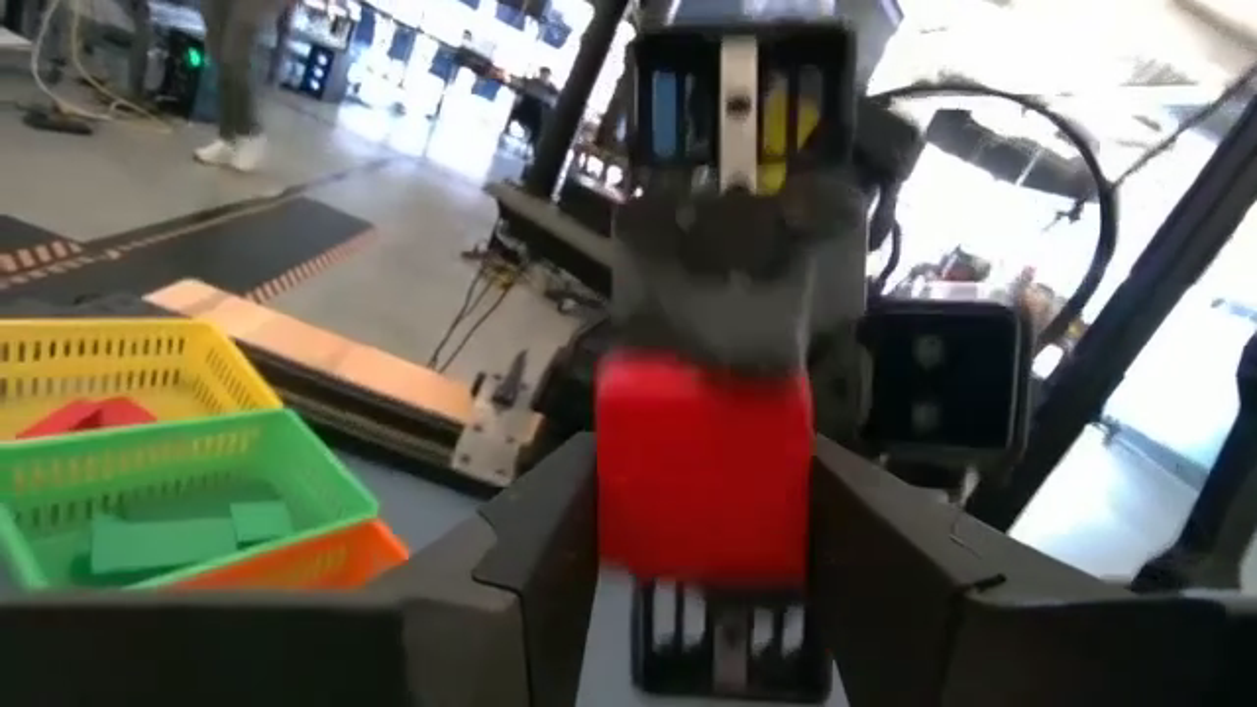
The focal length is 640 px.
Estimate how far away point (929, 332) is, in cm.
17.6
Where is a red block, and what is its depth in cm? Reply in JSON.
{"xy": [704, 435], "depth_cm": 9.2}
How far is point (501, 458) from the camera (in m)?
0.524
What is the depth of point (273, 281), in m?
2.494
